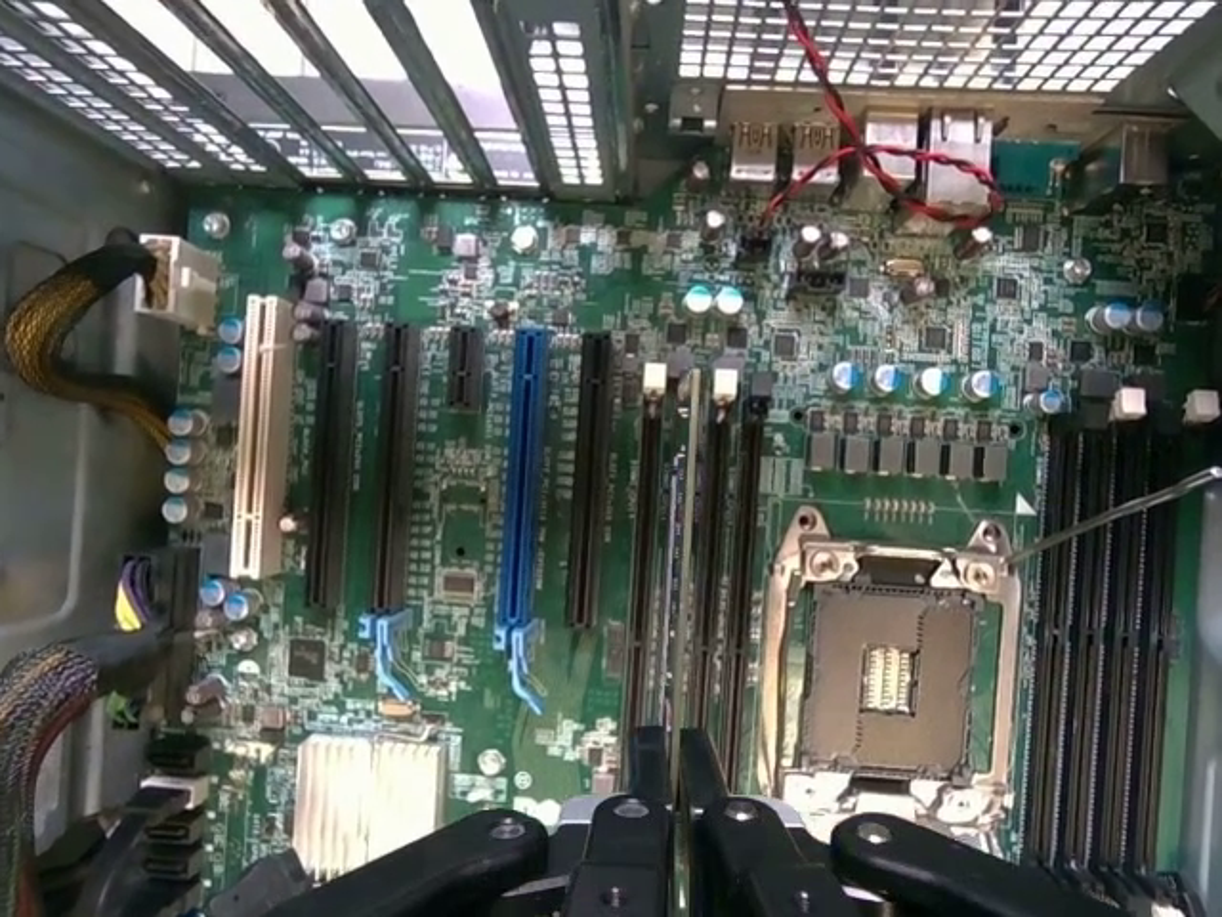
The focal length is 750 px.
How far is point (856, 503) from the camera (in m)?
0.233
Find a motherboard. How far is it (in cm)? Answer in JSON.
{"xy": [461, 554], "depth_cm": 23.8}
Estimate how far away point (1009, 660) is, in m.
0.230
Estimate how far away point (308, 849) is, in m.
0.229
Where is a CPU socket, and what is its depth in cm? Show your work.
Position in the image: (888, 660)
Edges: (760, 668), (1015, 687)
Apparent size = √((1015 - 760)² + (687 - 668)²) = 256 px
Actual size ≈ 7.9 cm
Depth = focal length × actual size / apparent size = 750 × 7.9 / 256 = 23.1 cm
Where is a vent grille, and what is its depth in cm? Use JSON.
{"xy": [860, 39], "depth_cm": 17.6}
